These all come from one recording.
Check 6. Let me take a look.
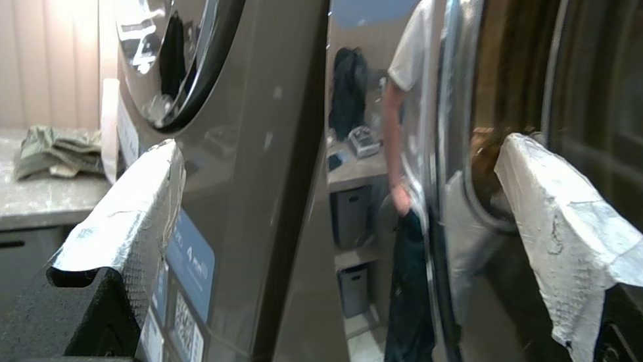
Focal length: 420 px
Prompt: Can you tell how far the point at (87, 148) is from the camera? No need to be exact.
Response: Approx. 44 inches.

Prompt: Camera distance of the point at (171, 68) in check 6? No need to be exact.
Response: Approx. 18 inches.

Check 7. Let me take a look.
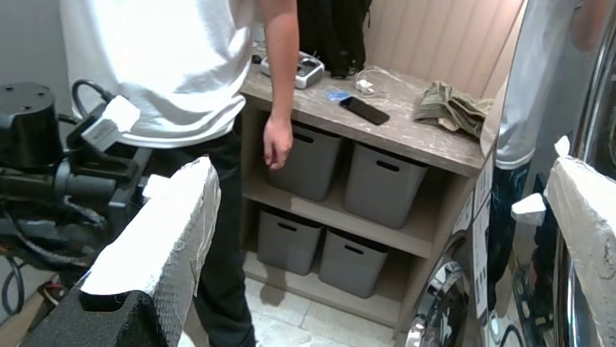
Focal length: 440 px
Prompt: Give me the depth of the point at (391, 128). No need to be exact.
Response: Approx. 52 inches.

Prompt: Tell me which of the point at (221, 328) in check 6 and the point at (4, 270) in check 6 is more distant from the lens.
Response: The point at (4, 270) in check 6.

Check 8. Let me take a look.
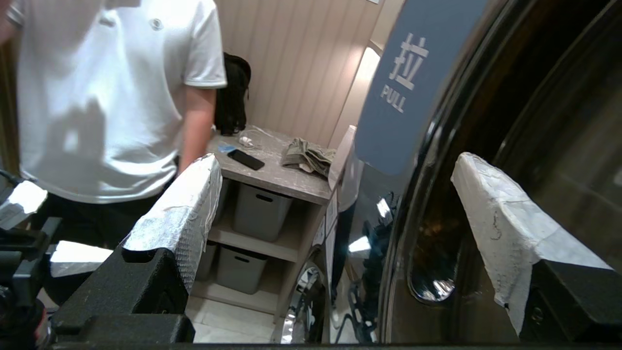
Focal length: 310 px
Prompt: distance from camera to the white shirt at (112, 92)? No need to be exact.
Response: Approx. 28 inches.

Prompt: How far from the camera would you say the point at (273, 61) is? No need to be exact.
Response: Approx. 59 inches.

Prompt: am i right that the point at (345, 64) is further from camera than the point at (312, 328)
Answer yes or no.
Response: Yes.

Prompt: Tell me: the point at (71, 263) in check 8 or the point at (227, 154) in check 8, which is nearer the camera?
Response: The point at (71, 263) in check 8.

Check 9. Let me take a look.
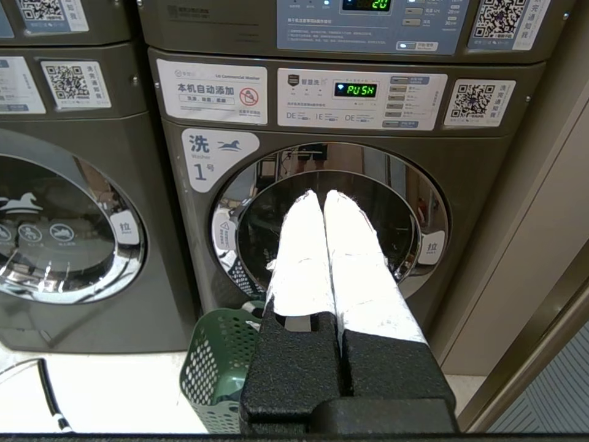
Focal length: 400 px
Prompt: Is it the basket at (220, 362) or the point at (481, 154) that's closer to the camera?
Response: The point at (481, 154).

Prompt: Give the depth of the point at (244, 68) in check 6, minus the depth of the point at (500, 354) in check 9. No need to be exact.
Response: -34 inches.

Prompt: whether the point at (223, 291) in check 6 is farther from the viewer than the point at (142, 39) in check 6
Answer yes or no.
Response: No.

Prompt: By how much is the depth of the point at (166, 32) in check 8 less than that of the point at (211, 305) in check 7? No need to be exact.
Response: 26 inches.

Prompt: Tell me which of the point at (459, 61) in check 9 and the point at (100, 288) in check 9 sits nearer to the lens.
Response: The point at (459, 61) in check 9.

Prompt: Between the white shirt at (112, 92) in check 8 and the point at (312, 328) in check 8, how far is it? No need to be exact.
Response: Approx. 34 inches.

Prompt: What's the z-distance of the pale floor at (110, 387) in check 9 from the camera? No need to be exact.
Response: Approx. 48 inches.

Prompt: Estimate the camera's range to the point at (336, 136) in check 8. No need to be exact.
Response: Approx. 65 inches.

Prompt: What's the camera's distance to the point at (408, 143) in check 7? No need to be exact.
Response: Approx. 50 inches.

